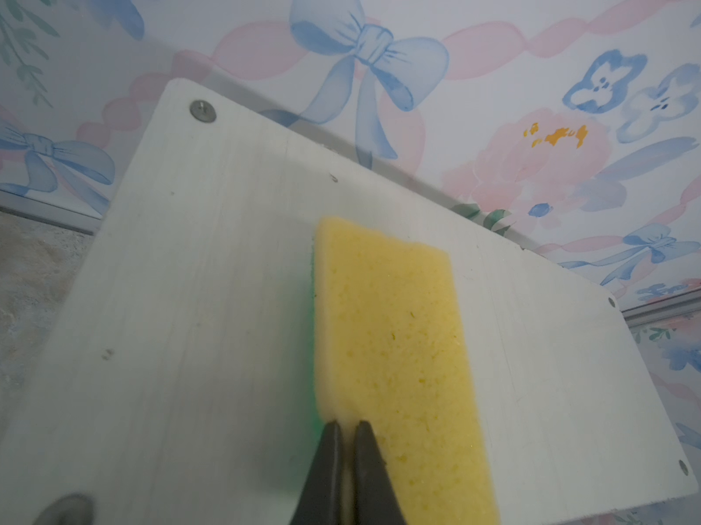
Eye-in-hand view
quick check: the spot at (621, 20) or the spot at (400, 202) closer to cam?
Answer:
the spot at (400, 202)
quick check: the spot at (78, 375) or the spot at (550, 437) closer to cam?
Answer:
the spot at (78, 375)
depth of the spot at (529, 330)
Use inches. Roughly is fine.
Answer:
9 inches
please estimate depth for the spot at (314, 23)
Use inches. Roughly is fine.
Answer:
10 inches
